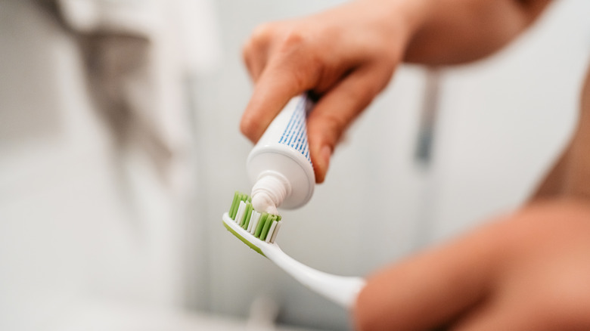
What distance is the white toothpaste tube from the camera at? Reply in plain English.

0.217 m.

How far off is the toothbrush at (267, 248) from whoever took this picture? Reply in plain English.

Close to 0.211 m.

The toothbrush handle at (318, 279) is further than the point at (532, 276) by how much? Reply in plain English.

I'd say 0.042 m.

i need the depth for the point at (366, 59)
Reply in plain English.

It's about 0.280 m away.

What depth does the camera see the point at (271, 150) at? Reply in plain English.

It's about 0.217 m away.

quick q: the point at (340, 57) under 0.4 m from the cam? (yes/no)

yes

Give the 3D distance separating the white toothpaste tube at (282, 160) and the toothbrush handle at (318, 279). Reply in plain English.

About 0.059 m.

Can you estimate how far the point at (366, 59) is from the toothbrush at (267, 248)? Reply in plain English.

~0.139 m

